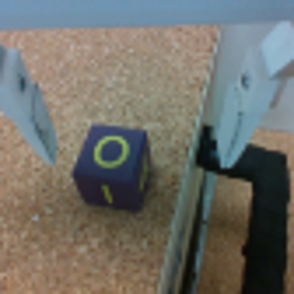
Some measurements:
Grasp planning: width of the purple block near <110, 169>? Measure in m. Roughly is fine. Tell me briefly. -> About 0.04m across.
